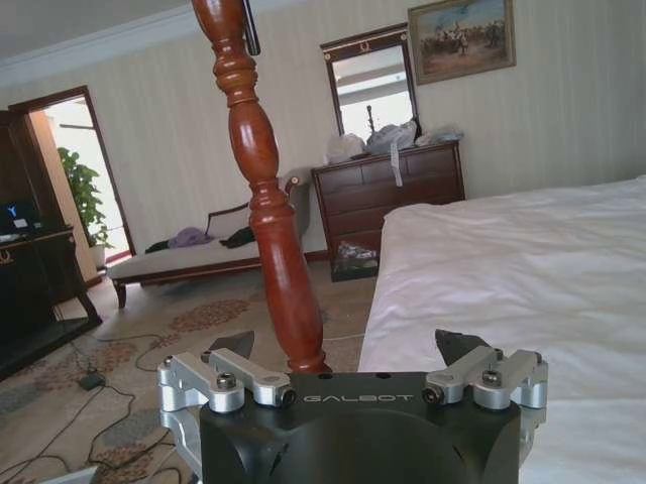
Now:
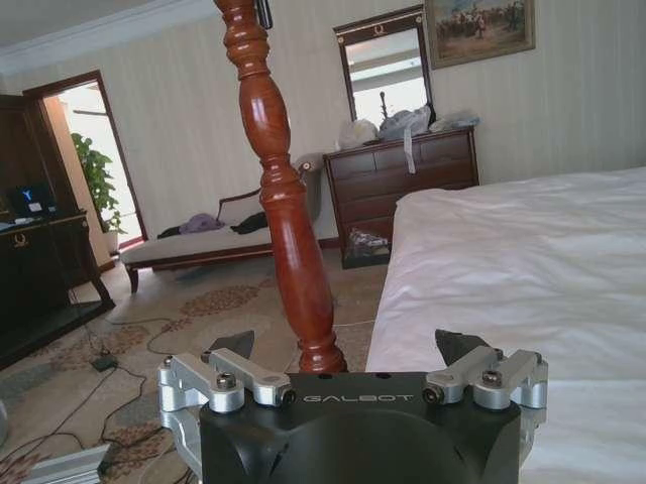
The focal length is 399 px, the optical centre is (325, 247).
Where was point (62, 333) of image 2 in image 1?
[47, 351]
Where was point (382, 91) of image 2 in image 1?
[368, 104]
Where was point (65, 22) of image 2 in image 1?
[52, 38]
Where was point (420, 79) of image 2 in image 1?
[405, 93]
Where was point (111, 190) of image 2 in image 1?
[98, 204]
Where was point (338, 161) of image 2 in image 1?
[326, 175]
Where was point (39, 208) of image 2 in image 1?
[25, 224]
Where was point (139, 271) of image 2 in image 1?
[127, 286]
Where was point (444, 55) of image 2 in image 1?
[428, 72]
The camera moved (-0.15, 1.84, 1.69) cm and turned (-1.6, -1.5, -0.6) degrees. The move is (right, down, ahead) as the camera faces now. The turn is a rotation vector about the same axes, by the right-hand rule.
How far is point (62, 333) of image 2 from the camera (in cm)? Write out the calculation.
Same point in image 1: (47, 351)
Lens distortion: small
Without the rotation = (47, 351) rotated by (1.6, 1.5, 0.6) degrees = (63, 335)
Parallax in y = 335 - 333 = 2 px, too small to triangulate
Estimated depth: about 273.5 cm
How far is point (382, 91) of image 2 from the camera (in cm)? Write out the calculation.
Same point in image 1: (368, 104)
Lens distortion: small
Without the rotation = (368, 104) rotated by (1.6, 1.5, 0.6) degrees = (381, 91)
Parallax in x = 381 - 382 = -1 px, too small to triangulate
Estimated depth: about 342.5 cm
